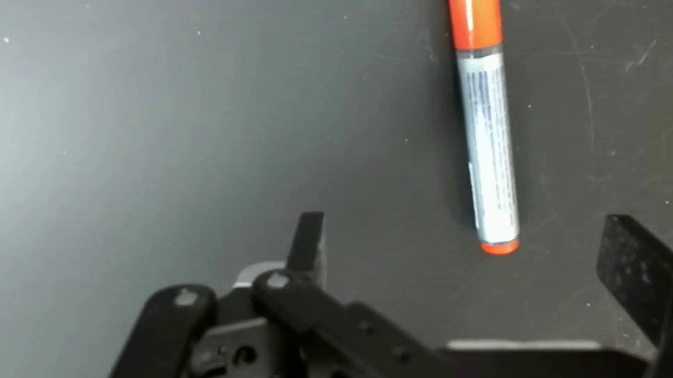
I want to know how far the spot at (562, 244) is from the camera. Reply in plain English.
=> The spot at (562, 244) sits about 24.7 cm away.
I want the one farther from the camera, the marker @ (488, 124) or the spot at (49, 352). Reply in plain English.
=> The spot at (49, 352) is farther.
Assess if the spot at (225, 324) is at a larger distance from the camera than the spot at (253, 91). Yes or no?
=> no
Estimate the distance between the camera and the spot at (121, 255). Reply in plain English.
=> 23.2 cm from the camera.
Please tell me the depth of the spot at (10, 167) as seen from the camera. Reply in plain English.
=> 21.3 cm.
